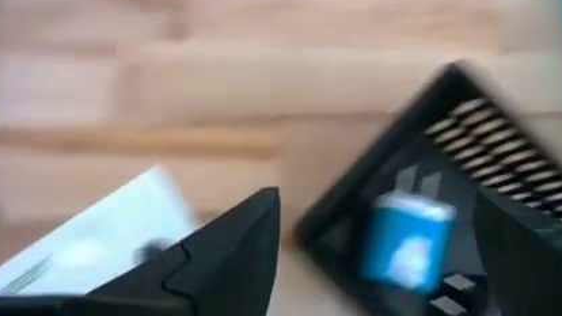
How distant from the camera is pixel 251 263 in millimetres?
82

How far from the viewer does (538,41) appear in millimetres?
341

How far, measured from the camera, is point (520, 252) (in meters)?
0.079

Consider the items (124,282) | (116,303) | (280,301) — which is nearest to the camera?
(116,303)

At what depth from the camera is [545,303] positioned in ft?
0.237

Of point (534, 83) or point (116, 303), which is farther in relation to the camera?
point (534, 83)

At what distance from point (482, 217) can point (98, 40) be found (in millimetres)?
273

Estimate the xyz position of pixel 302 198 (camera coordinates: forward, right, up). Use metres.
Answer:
(0.284, 0.014, -0.026)

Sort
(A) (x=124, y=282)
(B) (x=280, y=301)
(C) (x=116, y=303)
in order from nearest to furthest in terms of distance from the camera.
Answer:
(C) (x=116, y=303) < (A) (x=124, y=282) < (B) (x=280, y=301)

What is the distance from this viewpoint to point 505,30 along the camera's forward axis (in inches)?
13.35

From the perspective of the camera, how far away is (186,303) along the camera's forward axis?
59 mm

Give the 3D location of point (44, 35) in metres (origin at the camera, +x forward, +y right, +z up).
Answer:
(0.292, -0.148, 0.077)

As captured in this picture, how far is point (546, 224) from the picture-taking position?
0.254 ft

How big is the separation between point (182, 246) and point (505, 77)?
32.8cm

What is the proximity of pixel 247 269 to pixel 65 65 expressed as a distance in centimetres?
25.6

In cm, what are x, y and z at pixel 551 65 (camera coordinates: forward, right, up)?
(33.7, 22.6, 7.7)

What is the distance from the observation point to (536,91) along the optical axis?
0.329 meters

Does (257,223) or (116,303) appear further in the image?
(257,223)

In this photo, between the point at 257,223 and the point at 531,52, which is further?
the point at 531,52

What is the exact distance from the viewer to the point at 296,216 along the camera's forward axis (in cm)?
28.1

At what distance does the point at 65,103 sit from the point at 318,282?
0.617ft

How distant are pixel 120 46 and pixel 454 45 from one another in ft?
0.796
